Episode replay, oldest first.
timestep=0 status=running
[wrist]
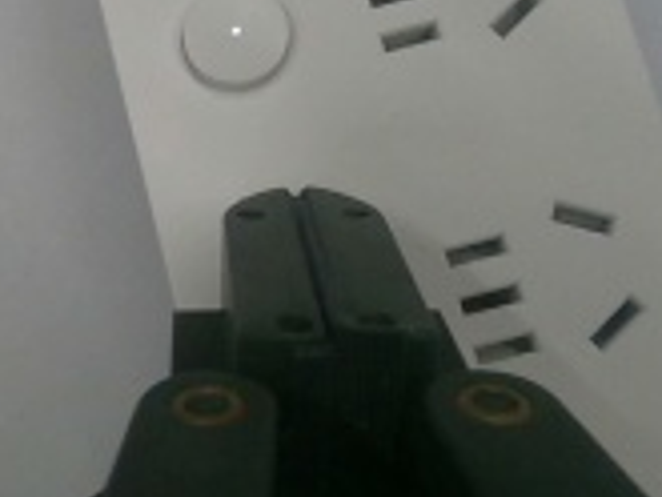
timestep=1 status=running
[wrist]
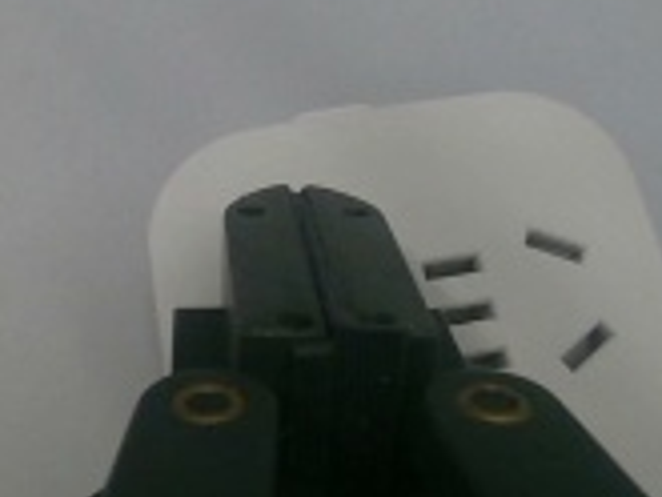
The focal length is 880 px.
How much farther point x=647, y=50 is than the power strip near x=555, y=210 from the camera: 0.05 m.
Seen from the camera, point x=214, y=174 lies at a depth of 0.12 m.
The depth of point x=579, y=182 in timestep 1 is 0.12 m.
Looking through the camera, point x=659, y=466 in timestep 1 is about 0.11 m away.
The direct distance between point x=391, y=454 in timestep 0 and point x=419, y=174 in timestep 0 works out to 0.05 m.
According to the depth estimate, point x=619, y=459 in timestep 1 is 0.11 m from the camera.
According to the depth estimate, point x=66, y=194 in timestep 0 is 0.14 m from the camera.
